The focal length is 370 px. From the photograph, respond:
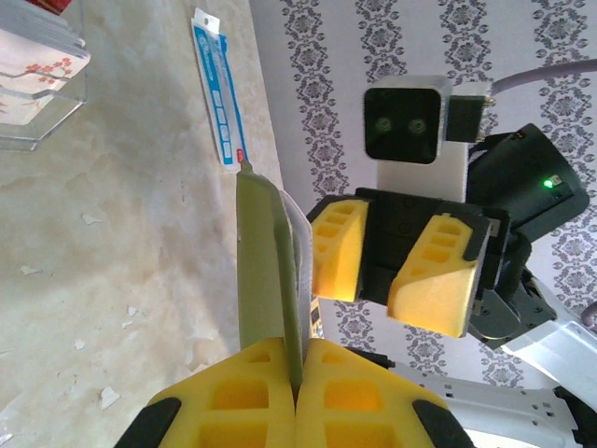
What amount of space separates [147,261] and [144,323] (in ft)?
0.154

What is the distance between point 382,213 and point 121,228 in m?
0.184

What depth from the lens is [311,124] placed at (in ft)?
2.298

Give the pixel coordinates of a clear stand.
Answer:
(42, 89)

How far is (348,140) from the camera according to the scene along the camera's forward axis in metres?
0.689

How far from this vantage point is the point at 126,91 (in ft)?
0.948

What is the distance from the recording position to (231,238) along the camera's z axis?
433 mm

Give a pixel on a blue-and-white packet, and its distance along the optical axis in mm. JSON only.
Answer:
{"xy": [219, 93], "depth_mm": 441}

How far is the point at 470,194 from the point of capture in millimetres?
257

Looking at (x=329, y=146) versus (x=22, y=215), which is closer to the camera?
(x=22, y=215)

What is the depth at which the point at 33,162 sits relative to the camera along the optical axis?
0.675 ft

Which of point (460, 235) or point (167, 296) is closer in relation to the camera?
point (460, 235)

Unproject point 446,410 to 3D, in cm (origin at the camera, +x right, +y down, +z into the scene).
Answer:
(2.6, 3.1, 6.1)

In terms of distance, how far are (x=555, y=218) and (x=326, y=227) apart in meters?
0.181

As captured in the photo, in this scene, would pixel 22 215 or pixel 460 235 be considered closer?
pixel 460 235

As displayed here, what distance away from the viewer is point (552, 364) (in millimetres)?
319

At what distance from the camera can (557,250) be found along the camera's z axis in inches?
24.80

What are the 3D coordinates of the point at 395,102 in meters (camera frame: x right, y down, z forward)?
(0.053, -0.065, 0.190)

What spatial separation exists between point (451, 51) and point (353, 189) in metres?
0.288
